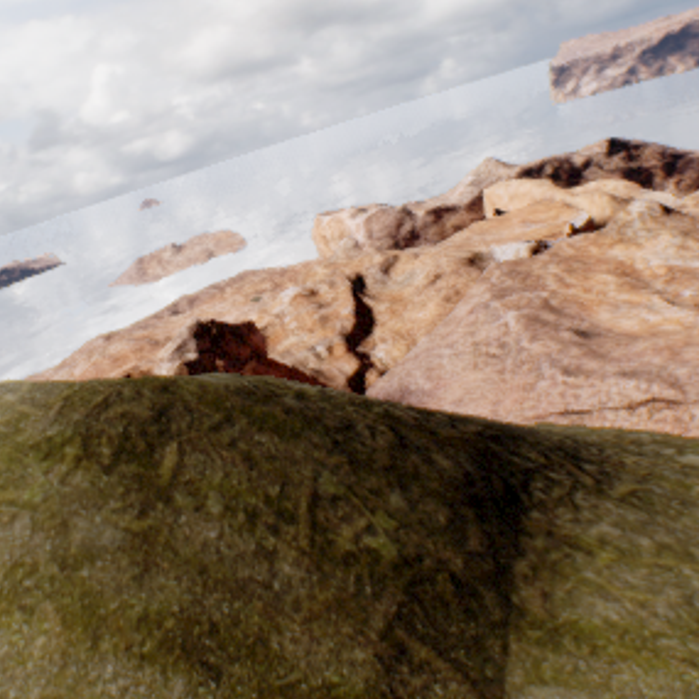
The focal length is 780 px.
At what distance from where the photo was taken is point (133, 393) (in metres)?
17.0

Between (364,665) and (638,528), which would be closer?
(364,665)

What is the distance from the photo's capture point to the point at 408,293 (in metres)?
62.4

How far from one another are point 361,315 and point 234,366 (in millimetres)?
23463

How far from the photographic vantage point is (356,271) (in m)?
67.9

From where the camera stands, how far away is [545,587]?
50.3ft

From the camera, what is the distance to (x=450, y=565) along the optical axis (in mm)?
15199

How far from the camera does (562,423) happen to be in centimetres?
3450

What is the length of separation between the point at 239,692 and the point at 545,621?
5423 millimetres

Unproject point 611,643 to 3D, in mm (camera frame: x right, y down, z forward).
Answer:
(3909, 4445, 14016)

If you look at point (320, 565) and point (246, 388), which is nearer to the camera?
point (320, 565)

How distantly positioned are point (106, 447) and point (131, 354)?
39829 mm

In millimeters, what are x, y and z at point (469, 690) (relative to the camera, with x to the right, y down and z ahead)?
(1569, 4791, 12709)

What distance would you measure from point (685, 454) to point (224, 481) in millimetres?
17057

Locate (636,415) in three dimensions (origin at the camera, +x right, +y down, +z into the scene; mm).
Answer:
(10402, 2199, 32375)

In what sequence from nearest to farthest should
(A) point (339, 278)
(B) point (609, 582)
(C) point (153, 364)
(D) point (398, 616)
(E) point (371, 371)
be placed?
(D) point (398, 616) < (B) point (609, 582) < (C) point (153, 364) < (E) point (371, 371) < (A) point (339, 278)

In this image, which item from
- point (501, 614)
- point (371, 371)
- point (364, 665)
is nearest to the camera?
point (364, 665)

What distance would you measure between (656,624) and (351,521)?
5079mm

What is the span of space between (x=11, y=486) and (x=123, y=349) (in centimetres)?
4409

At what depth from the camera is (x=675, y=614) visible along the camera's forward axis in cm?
1498

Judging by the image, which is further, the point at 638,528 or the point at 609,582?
the point at 638,528

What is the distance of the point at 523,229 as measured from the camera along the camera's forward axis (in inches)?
2917

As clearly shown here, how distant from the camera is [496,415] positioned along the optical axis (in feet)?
127
